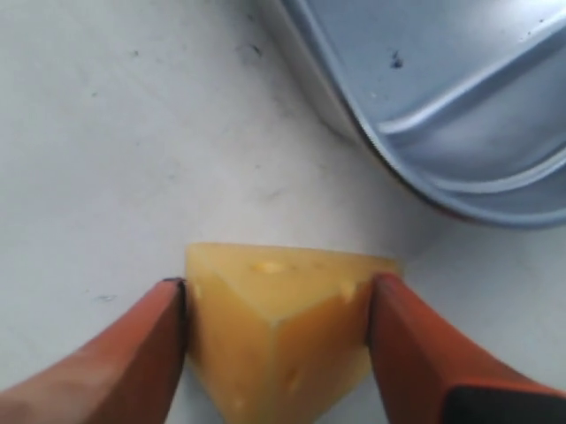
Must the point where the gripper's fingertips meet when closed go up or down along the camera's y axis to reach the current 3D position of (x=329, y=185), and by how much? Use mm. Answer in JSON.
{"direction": "up", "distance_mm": 34}

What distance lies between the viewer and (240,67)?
0.112 metres

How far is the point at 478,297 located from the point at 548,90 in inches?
2.62

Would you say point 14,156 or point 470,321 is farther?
point 470,321

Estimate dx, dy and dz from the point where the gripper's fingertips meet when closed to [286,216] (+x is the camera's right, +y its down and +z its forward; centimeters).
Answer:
(0.2, -2.5, 0.3)

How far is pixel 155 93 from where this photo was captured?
11.0 cm

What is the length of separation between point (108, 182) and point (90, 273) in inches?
0.98

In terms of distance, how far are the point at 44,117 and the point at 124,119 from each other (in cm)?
1.8

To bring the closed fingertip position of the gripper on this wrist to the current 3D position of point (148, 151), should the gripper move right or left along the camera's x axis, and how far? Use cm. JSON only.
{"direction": "left", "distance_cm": 3.4}

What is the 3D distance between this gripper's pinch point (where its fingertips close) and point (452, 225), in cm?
5.9

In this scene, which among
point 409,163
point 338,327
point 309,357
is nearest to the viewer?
point 309,357

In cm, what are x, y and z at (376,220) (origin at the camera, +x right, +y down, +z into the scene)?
(2.8, 0.8, 12.9)

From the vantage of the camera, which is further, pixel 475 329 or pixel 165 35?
pixel 475 329

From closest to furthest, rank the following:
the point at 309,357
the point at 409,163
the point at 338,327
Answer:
the point at 309,357, the point at 338,327, the point at 409,163

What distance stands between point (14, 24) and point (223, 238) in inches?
2.80

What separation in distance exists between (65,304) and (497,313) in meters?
0.131

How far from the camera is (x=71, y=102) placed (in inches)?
4.18

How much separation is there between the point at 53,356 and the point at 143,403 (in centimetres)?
5.0

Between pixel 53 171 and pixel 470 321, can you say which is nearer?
pixel 53 171

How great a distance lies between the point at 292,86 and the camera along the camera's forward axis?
0.116 meters

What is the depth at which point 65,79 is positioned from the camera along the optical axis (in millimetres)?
105

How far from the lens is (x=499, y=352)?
14.7cm

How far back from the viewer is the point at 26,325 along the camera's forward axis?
11.5 centimetres

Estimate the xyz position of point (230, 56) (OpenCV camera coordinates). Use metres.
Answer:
(-0.013, -0.035, 0.111)

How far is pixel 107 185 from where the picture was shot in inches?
4.40

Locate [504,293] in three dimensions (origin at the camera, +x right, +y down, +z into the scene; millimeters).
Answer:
(72, 33, 143)

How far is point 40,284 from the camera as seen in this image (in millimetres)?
113
